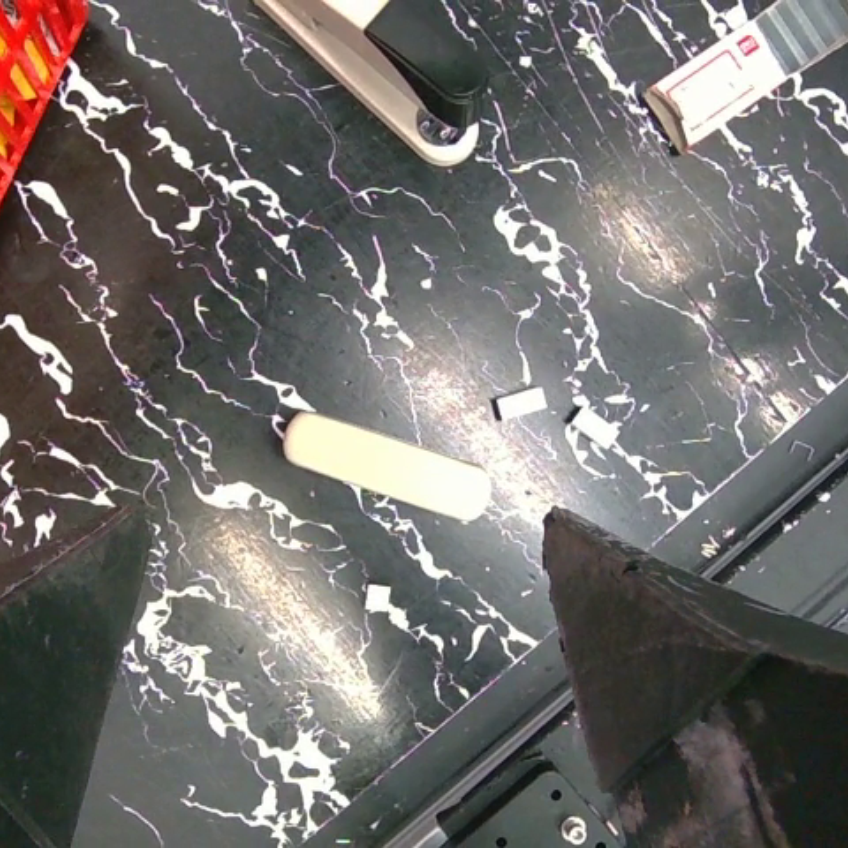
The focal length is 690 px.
Along the gripper's pointing direction, how far is the fingertip plane from the stapler at pixel (400, 53)?
A) 26.5 cm
B) 51.2 cm
A)
which way to nudge the arm for the stapler at pixel (400, 53), left or right
A) left
B) right
B)
